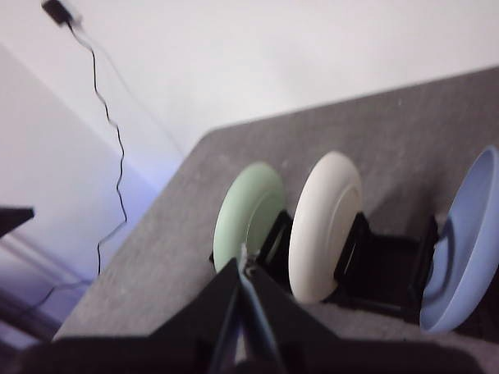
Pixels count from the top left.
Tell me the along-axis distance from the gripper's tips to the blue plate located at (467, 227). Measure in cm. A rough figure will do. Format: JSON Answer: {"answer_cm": 28}
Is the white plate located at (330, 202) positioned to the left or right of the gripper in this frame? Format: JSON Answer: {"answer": "right"}
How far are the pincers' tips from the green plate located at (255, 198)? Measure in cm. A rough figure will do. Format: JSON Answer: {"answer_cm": 39}
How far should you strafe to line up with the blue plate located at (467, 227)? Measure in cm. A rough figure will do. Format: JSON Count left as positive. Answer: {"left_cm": -27}
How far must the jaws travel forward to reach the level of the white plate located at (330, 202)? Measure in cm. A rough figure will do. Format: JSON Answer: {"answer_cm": 27}
